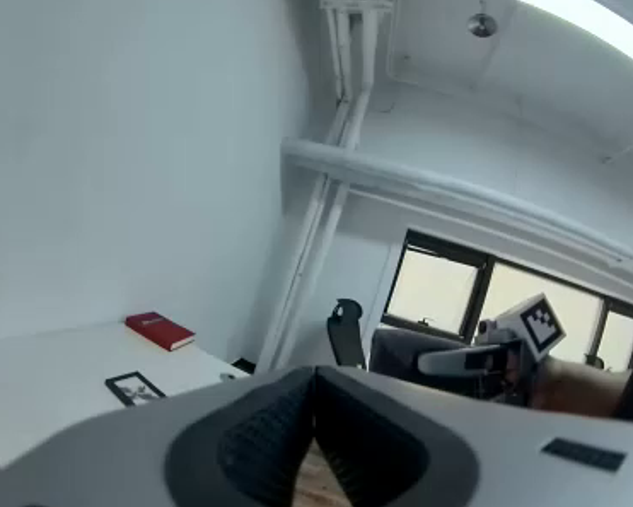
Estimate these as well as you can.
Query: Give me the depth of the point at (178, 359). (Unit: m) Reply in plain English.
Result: Along the camera's viewing axis, the point at (178, 359) is 0.84 meters out.
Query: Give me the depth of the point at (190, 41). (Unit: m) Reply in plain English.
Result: Along the camera's viewing axis, the point at (190, 41) is 0.76 meters out.
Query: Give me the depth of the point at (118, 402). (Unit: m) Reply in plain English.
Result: Along the camera's viewing axis, the point at (118, 402) is 0.51 meters out.
